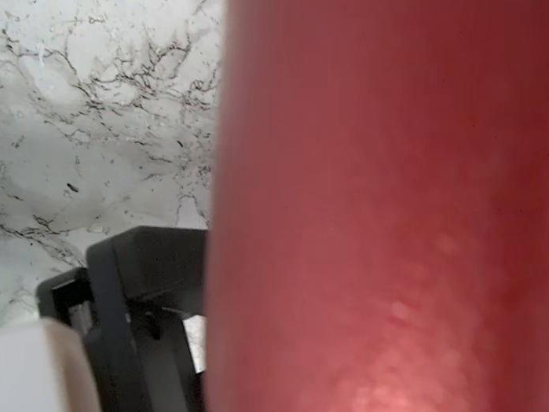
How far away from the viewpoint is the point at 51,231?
40.8cm

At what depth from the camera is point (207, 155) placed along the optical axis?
346mm

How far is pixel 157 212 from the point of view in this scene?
36.8 centimetres

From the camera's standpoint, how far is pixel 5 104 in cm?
41.3

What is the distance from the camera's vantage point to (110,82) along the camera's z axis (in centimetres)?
37.4

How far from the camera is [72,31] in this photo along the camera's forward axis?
0.383 m

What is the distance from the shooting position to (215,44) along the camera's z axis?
33.9cm

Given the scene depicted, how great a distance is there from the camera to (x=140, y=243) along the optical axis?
0.149 m

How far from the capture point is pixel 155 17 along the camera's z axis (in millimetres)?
355
